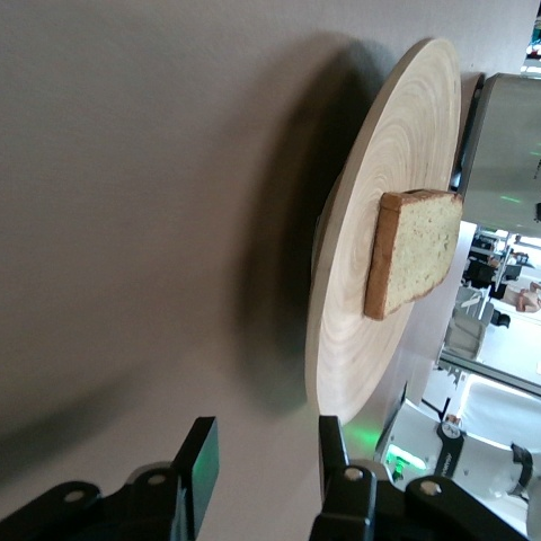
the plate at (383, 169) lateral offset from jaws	Right: 7 centimetres
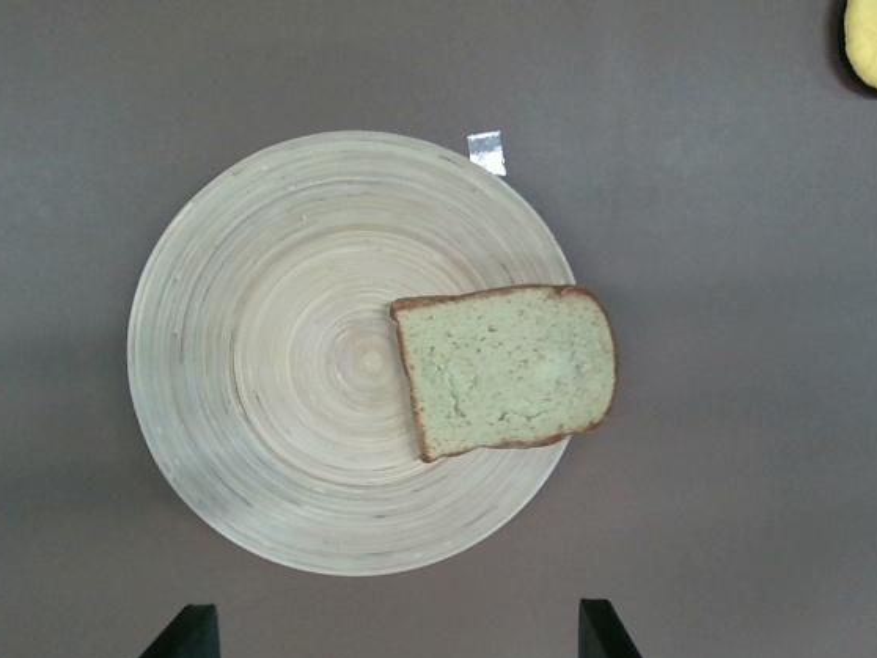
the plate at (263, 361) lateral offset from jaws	Left: 11 centimetres
